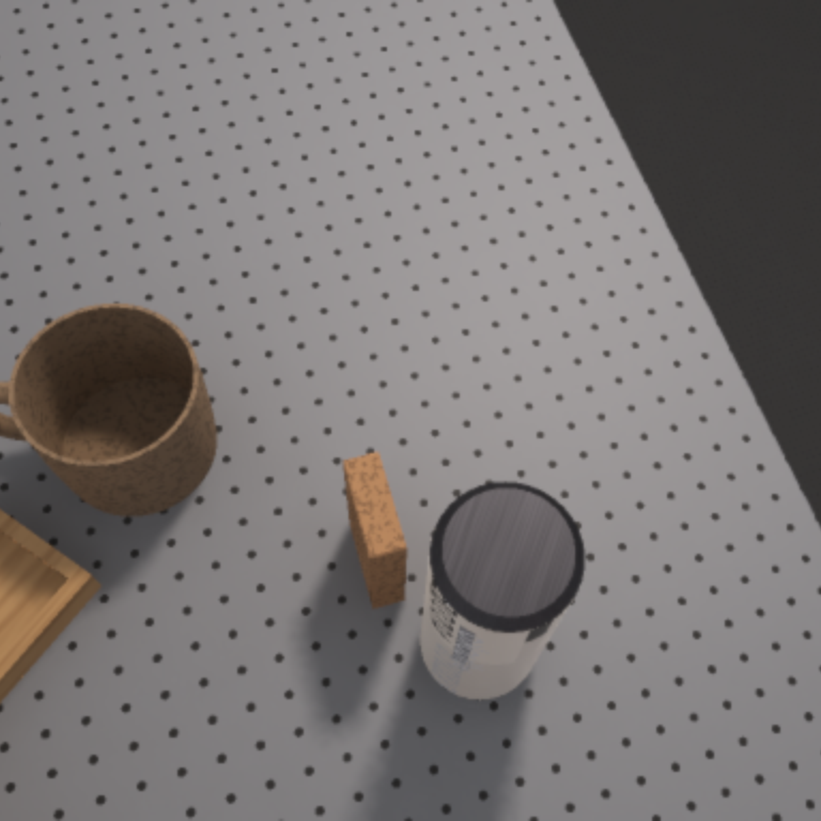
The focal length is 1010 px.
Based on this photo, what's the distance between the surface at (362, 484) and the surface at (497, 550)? Roughly 8.7 cm
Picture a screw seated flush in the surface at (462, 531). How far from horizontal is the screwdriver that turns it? Roughly 90°
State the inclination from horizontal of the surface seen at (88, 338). Roughly 89°
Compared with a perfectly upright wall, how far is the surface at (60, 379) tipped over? Roughly 2°
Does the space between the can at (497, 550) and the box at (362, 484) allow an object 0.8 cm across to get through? Yes
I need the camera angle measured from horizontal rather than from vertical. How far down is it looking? Roughly 64°
